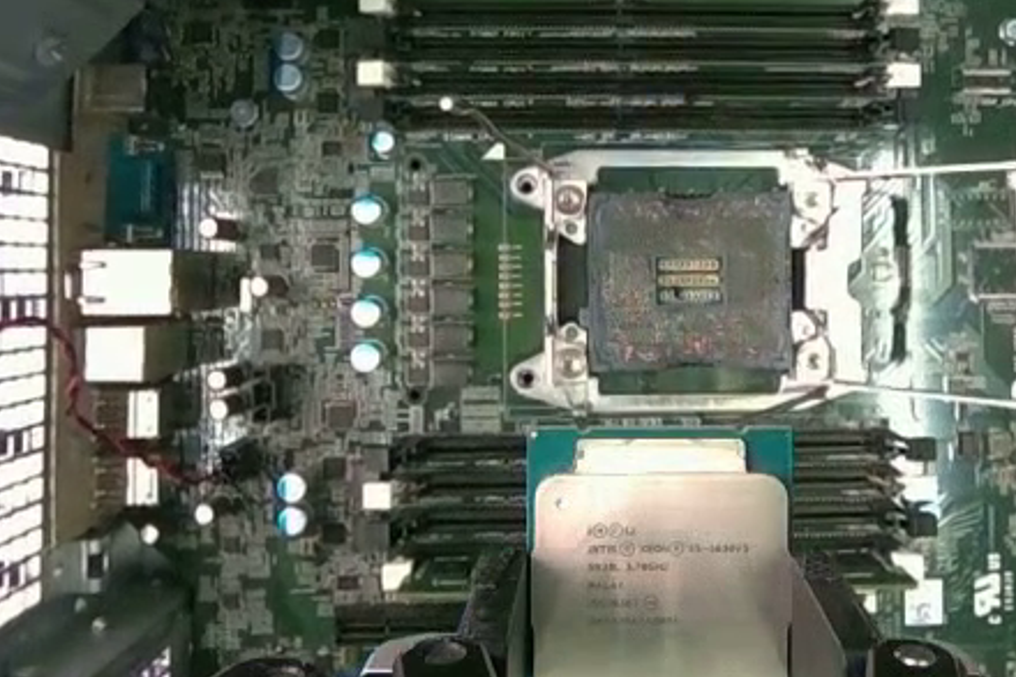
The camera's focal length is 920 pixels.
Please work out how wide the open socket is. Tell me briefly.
The open socket: about 86mm.

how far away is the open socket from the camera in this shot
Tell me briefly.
Maybe 265mm.

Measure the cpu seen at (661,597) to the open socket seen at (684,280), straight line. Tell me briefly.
The distance is about 123mm.

